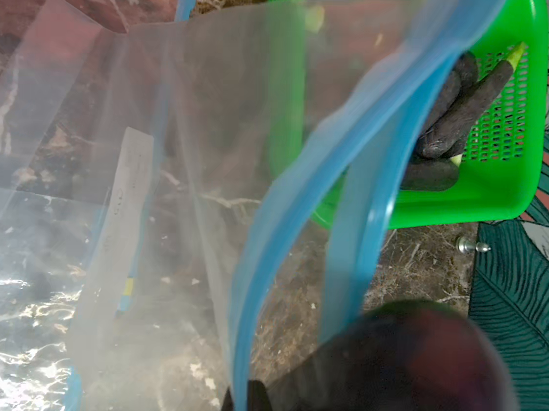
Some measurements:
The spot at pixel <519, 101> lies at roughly 45.2 cm from the camera.
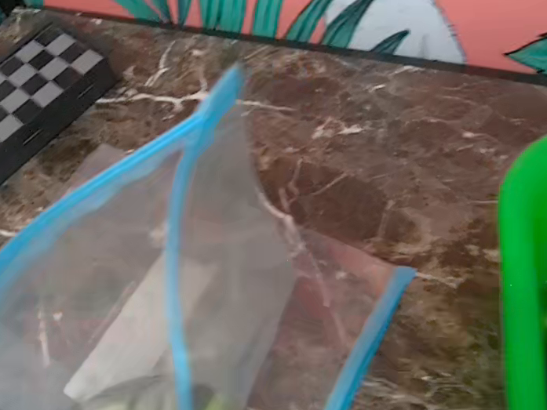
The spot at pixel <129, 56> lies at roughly 60.4 cm from the camera.
